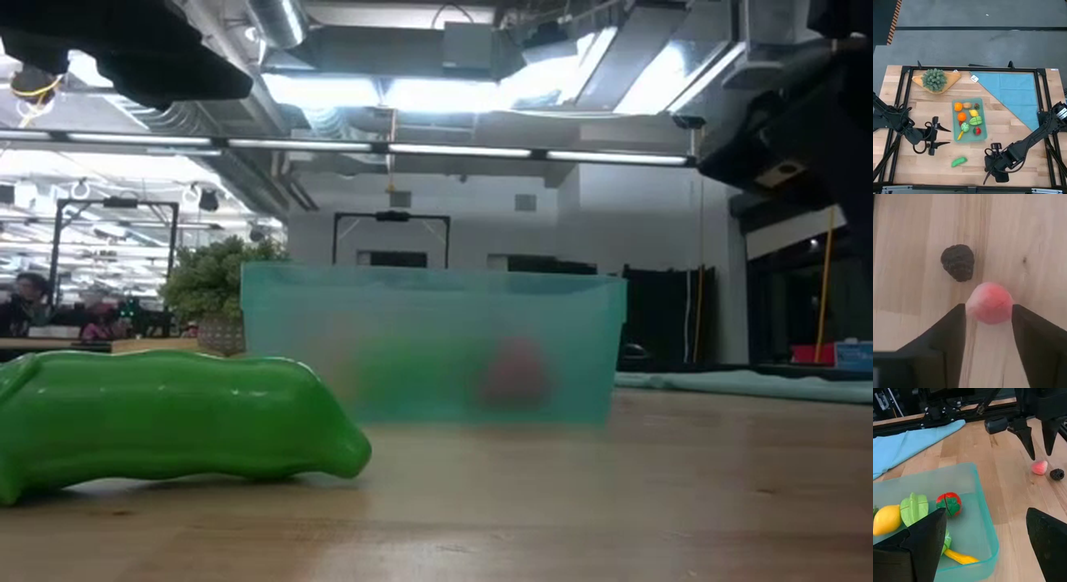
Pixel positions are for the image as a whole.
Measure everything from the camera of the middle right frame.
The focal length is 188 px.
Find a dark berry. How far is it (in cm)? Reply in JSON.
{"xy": [958, 261], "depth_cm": 12.4}
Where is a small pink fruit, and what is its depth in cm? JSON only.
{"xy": [988, 302], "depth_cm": 12.1}
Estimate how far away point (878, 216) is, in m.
0.150
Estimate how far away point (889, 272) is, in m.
0.150
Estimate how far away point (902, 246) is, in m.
0.148
